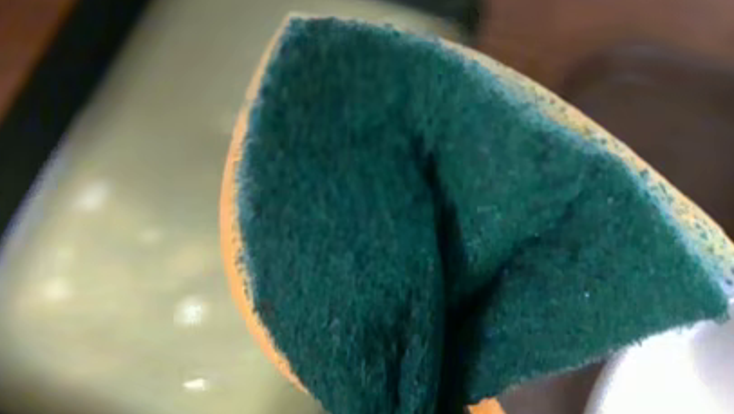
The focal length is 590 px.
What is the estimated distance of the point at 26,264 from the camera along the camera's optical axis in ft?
0.944

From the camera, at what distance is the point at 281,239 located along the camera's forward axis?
0.072m

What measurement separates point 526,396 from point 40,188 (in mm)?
253

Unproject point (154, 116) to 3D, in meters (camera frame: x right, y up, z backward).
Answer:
(-0.108, 0.046, -0.308)

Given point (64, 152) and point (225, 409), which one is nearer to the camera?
point (225, 409)

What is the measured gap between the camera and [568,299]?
7.2cm

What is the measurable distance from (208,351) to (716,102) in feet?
0.913

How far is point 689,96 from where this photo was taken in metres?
0.291

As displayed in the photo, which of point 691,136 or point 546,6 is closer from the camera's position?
point 691,136

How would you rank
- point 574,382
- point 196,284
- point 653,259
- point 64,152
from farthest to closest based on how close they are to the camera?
1. point 64,152
2. point 196,284
3. point 574,382
4. point 653,259

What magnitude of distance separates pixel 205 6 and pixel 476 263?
0.970 feet

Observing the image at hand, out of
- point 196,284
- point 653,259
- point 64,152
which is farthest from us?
point 64,152

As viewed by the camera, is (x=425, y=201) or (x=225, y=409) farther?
(x=225, y=409)

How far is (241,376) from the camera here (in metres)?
0.266

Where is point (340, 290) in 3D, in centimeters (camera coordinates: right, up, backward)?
(-0.3, -1.0, -7.2)

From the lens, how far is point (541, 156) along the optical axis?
0.238ft

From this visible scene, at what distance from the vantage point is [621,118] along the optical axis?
291mm

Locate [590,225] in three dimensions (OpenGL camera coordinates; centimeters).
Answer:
(2.8, -0.2, -7.2)

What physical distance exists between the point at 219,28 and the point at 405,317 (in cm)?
28.4

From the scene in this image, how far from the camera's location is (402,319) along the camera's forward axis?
74 millimetres

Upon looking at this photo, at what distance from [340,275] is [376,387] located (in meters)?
0.014

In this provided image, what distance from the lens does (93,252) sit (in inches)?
11.33

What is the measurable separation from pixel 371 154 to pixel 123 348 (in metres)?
0.237
